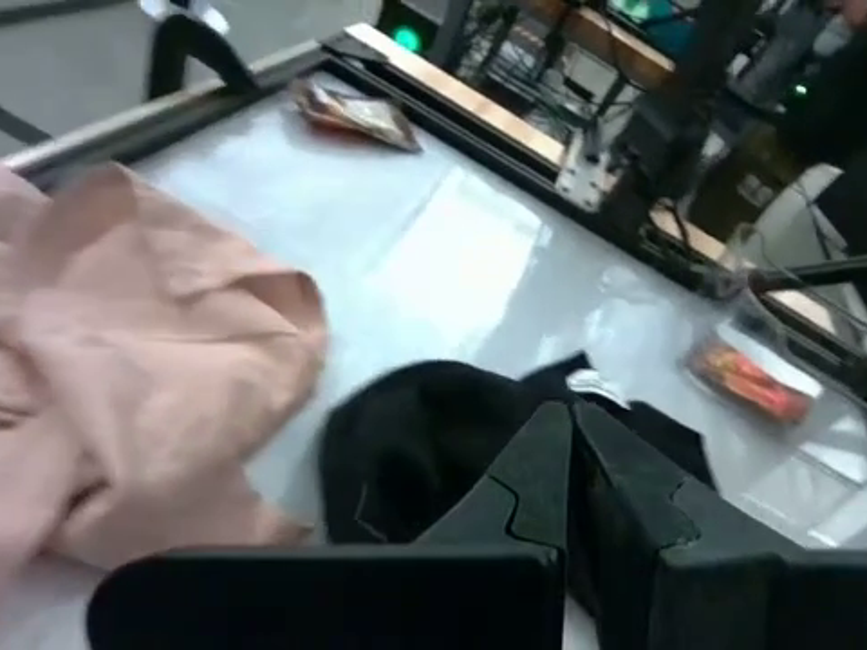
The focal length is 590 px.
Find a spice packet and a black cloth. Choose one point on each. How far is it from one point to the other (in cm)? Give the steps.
Spice packet: pixel (369, 116), depth ≈ 58.8 cm
Black cloth: pixel (418, 434), depth ≈ 28.8 cm
Offset in the image plane ≈ 28.5 cm
Depth offset = 58.8 - 28.8 = 30.0 cm
Total distance = √(offset in the image plane² + depth offset²) = √(28.5² + 30.0²) = 41.4 cm
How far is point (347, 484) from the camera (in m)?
0.271
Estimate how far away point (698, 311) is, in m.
0.657
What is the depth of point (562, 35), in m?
1.555
